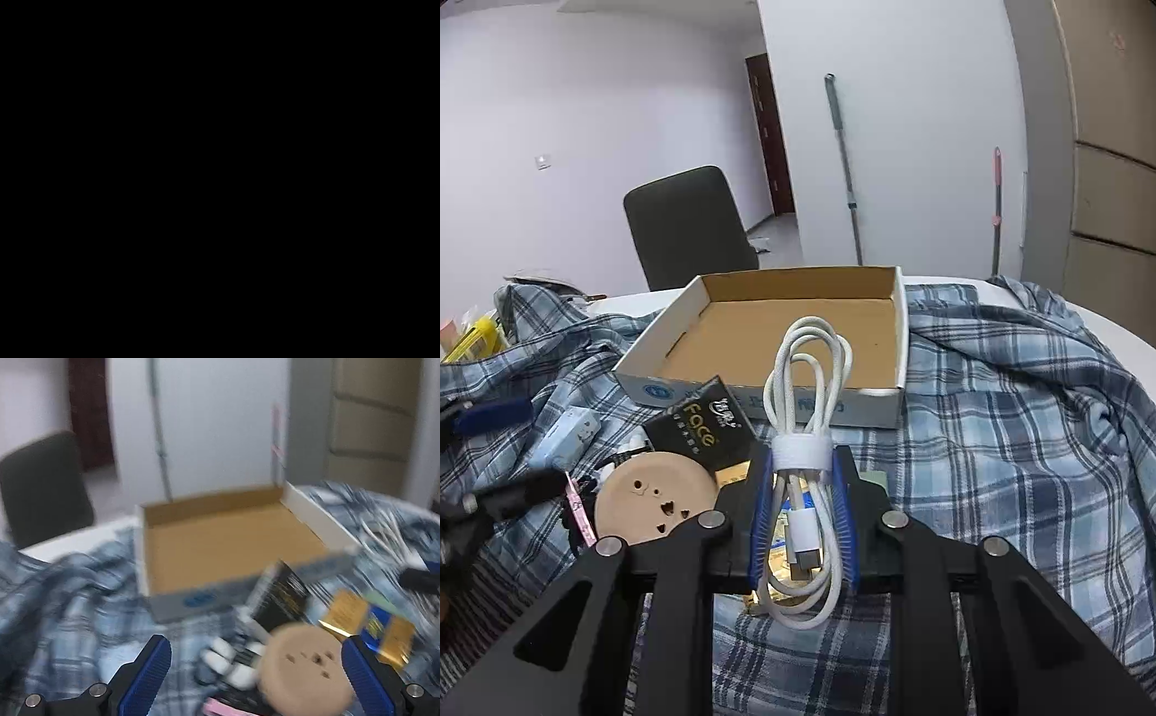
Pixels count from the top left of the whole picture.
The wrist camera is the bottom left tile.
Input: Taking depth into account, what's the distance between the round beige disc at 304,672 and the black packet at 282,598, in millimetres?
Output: 65
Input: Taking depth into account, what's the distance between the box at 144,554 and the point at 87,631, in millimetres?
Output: 110
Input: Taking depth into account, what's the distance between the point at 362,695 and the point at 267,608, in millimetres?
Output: 124
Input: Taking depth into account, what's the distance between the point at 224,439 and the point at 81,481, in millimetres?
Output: 772
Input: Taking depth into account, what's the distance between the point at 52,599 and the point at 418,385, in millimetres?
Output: 1521
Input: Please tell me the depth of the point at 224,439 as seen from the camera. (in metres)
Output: 1.342
